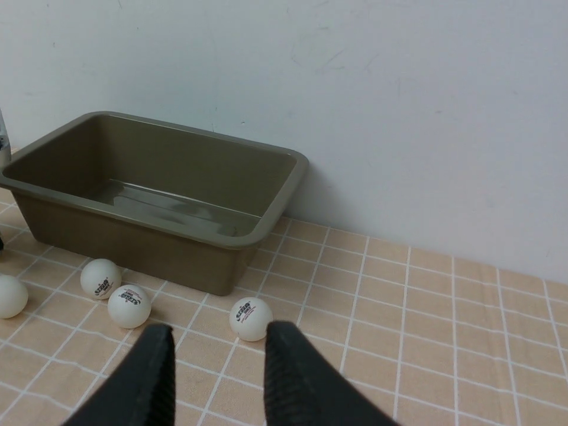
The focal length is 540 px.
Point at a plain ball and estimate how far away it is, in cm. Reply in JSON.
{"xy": [5, 291], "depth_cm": 49.4}
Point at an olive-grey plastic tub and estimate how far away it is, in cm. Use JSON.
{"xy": [157, 196], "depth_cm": 71.8}
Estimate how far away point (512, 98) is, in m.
0.536
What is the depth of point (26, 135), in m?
0.813
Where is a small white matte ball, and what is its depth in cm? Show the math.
Pixel: (102, 274)
Opposite edges: (85, 292), (114, 264)
Apparent size = √((114 − 85)² + (292 − 264)²) = 40 px
Actual size ≈ 3.9 cm
Depth = focal length × actual size ÷ apparent size = 540 × 3.9 ÷ 40 = 52.6 cm
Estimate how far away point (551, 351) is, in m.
0.511
